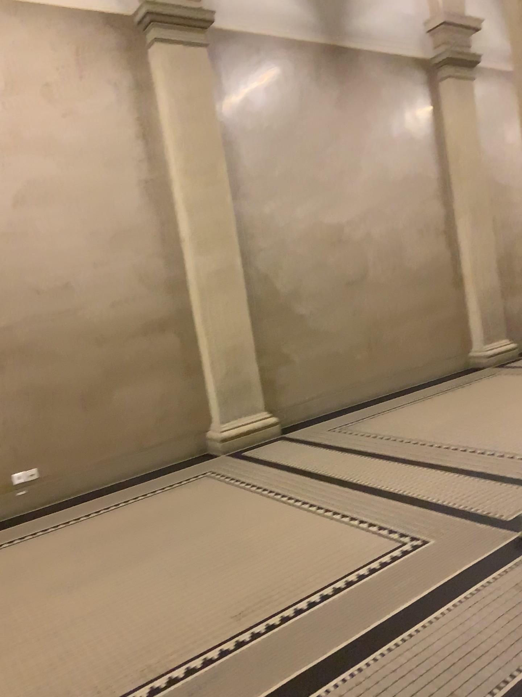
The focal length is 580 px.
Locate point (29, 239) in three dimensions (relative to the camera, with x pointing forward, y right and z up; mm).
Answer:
(4891, -1942, 854)

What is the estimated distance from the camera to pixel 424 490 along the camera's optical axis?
3.83 meters

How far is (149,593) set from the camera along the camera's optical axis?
3.01 metres

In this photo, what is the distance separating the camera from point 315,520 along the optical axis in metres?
3.66

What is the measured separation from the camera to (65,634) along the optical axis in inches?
107

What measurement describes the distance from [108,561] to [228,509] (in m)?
0.91

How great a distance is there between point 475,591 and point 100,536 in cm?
250

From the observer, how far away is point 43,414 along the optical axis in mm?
4918

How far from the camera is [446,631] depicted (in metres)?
2.27

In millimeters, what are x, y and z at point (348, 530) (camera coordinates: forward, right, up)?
(3416, 521, -1120)

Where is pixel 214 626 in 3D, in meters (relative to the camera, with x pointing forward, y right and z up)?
(2.58, -0.20, -1.27)

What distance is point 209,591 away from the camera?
9.61 feet

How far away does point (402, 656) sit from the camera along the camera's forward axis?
7.17 ft

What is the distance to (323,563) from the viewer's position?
303 centimetres

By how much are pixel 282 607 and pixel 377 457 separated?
2182 mm
